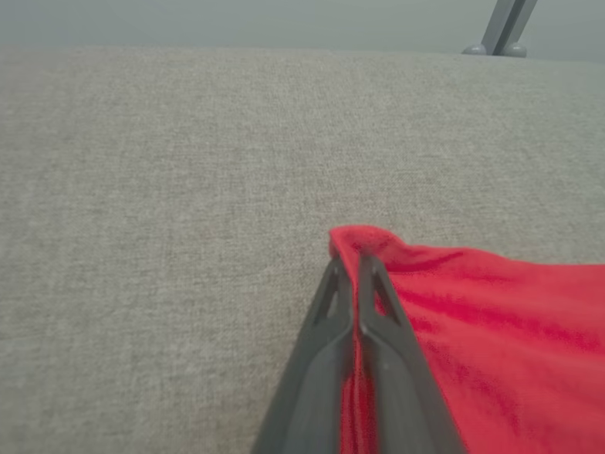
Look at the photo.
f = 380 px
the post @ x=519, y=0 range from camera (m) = 0.487
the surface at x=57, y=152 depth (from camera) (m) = 0.162
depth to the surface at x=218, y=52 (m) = 0.223
